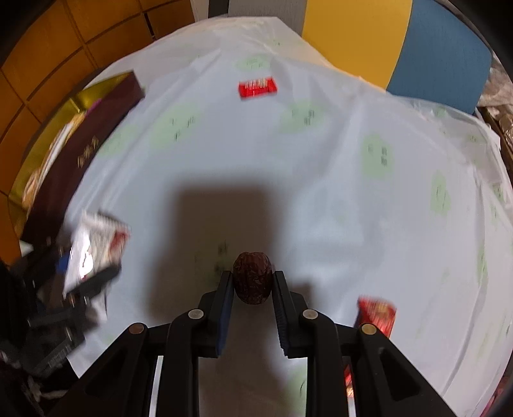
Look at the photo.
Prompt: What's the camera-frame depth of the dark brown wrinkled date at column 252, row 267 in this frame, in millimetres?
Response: 108 millimetres.

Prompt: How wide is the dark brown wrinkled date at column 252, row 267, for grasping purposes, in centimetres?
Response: 2 centimetres.

